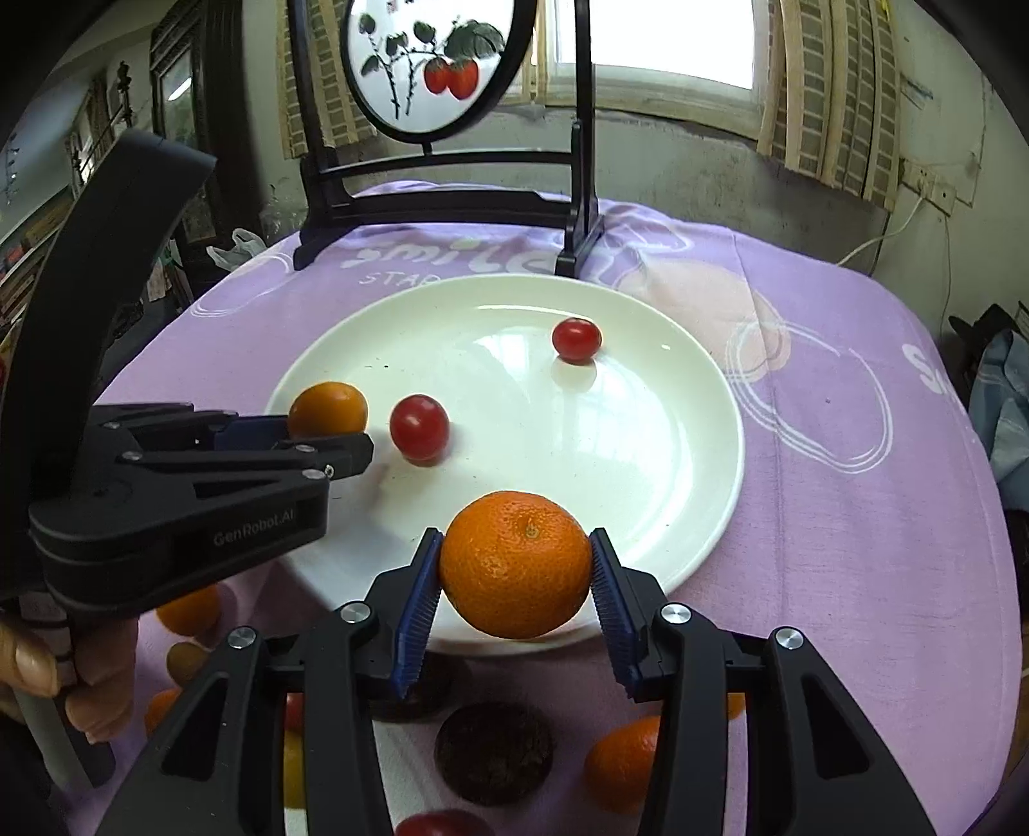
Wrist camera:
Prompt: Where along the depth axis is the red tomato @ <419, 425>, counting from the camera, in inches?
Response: 7.3

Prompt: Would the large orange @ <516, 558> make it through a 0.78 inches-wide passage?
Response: nope

